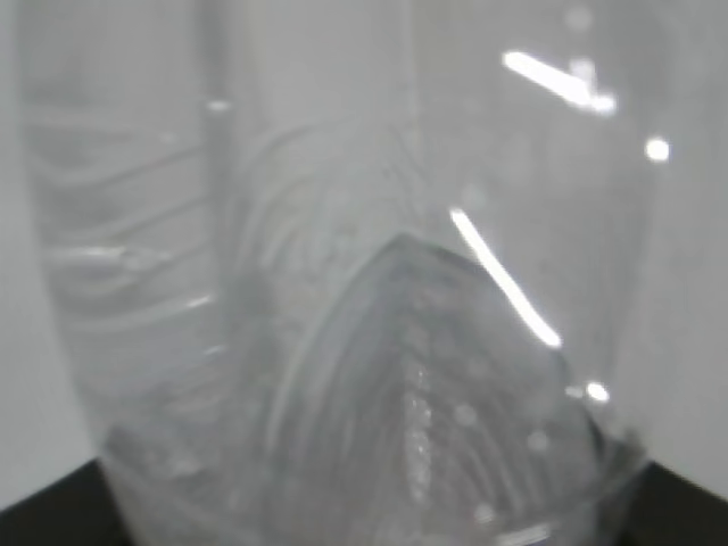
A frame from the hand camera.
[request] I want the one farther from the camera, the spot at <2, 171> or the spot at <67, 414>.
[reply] the spot at <67, 414>
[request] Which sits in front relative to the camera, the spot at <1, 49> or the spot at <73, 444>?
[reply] the spot at <1, 49>
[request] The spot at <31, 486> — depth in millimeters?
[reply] 305 millimetres
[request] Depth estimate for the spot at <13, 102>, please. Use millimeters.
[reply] 288 millimetres
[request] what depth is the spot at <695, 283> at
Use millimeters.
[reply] 347 millimetres
